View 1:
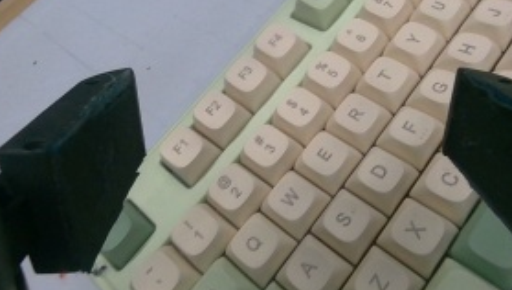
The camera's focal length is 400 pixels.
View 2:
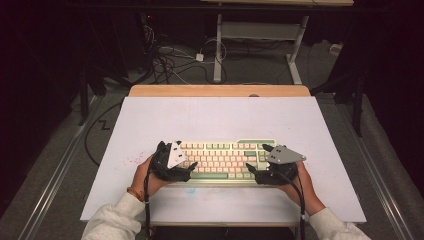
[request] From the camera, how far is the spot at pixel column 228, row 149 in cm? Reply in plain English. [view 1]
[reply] Approximately 15.4 cm.
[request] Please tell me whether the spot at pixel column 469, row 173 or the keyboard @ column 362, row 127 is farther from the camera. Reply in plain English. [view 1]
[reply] The keyboard @ column 362, row 127 is the farther one.
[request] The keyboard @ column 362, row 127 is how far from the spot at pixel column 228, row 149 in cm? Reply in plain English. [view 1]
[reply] Somewhere around 5.1 cm.
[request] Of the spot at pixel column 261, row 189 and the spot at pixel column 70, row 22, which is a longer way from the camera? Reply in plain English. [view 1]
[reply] I'd go with the spot at pixel column 70, row 22.
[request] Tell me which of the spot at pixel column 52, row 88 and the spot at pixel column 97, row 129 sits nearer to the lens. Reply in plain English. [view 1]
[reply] The spot at pixel column 97, row 129.
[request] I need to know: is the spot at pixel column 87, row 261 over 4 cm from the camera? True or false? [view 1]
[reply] True.
